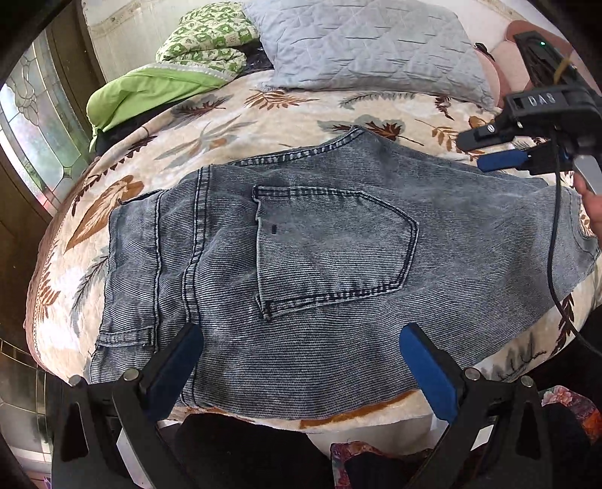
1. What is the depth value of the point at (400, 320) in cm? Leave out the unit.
13.3
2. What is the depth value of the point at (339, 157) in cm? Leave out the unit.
22.2
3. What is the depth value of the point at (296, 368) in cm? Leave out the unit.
11.3
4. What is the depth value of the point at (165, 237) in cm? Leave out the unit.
15.7
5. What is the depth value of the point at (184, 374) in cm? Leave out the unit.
8.0
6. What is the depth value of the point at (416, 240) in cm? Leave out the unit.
16.8
